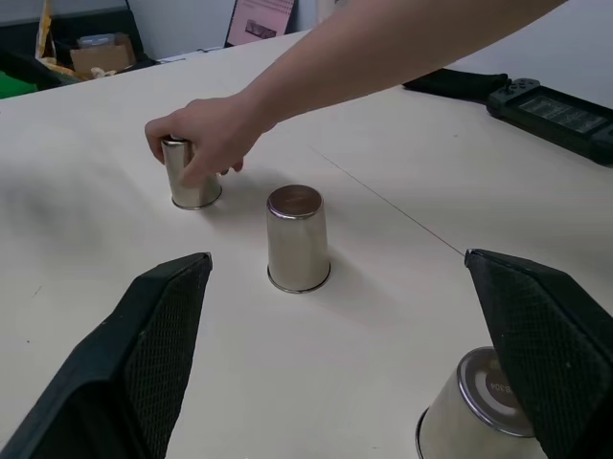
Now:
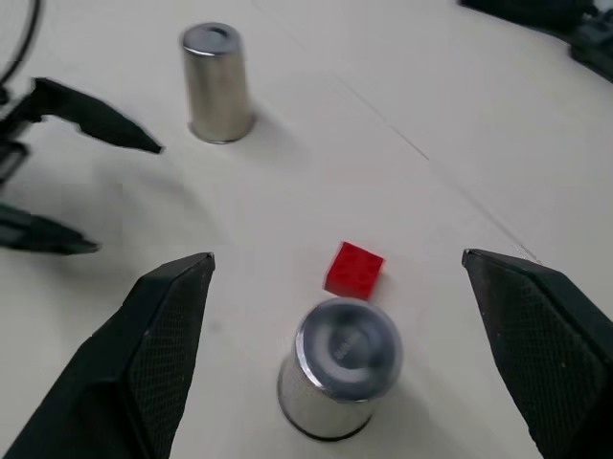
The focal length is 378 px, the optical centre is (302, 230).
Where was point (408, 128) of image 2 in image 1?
[355, 174]
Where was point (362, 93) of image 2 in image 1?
[322, 154]
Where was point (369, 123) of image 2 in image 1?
[325, 173]
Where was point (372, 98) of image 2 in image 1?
[329, 156]
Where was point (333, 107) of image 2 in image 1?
[299, 165]
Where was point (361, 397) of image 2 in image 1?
moved
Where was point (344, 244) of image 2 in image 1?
moved
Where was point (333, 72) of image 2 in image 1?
[301, 142]
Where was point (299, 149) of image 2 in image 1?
hidden
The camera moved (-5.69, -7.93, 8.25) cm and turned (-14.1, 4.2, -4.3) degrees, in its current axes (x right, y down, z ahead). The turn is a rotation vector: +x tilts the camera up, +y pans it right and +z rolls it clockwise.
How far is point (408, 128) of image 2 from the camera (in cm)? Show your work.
Match in image 1: (355, 174)
Lens distortion: small
Corrected for the turn = (355, 174) rotated by (14.1, -4.2, 4.3) degrees = (337, 78)
Shift in x = 337 - 408 = -71 px
Pixels from centre = 337 - 302 = 35 px
Depth = (focal length * move right - pixels from centre * move ahead) / shift = (378 * (-5.69) - 35 * 8.25) / (-71) = (-2150.82 - 288.75) / (-71) = -2439.57 / (-71) = 34.4 cm
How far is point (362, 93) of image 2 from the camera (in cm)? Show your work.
Match in image 1: (322, 154)
Lens distortion: small
Corrected for the turn = (322, 154) rotated by (14.1, -4.2, 4.3) degrees = (304, 51)
Shift in x = 304 - 362 = -58 px
Pixels from centre = 304 - 302 = 2 px
Depth = (focal length * move right - pixels from centre * move ahead) / shift = (378 * (-5.69) - 2 * 8.25) / (-58) = (-2150.82 - 16.5) / (-58) = -2167.32 / (-58) = 37.4 cm
